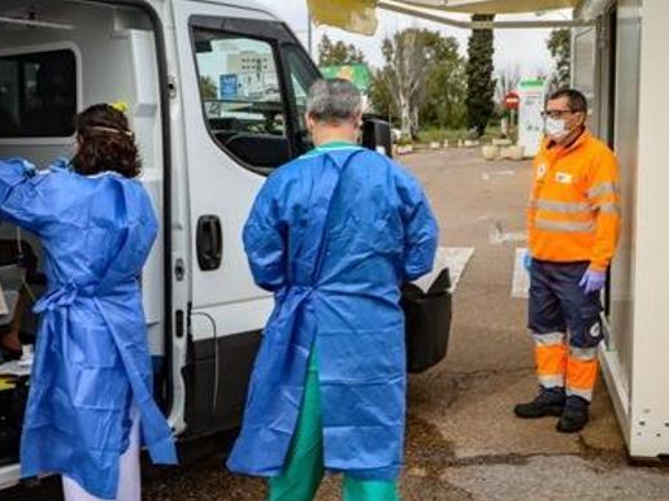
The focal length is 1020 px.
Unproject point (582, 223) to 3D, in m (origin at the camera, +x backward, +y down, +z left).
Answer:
(-5.49, -0.14, -1.30)

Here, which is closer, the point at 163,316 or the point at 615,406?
the point at 163,316

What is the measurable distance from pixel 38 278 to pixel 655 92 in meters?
2.98

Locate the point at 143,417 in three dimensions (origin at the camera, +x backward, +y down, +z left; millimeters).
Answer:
(-3683, 608, 695)

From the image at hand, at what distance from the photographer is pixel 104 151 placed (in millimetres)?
3699

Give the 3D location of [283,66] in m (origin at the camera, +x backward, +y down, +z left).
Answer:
(-4.92, -0.89, 0.24)

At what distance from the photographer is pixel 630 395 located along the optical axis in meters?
5.03

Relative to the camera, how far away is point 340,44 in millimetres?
62390

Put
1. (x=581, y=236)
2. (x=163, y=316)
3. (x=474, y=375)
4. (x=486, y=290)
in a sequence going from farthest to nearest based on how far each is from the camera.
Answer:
1. (x=486, y=290)
2. (x=474, y=375)
3. (x=581, y=236)
4. (x=163, y=316)

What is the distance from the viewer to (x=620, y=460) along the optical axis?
16.8 ft

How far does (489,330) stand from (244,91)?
4.11 metres

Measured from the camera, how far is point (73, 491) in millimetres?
3678

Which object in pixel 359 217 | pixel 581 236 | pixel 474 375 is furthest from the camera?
pixel 474 375

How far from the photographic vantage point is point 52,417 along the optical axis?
11.9 feet

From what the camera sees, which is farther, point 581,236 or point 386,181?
point 581,236

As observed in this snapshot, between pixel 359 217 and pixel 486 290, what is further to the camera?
pixel 486 290

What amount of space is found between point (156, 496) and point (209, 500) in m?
0.26

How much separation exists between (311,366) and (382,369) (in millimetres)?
252

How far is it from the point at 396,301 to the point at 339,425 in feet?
1.55

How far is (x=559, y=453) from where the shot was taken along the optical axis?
522cm

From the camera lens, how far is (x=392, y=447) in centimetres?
357

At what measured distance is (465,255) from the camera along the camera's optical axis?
12.5 m

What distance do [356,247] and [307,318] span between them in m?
0.31
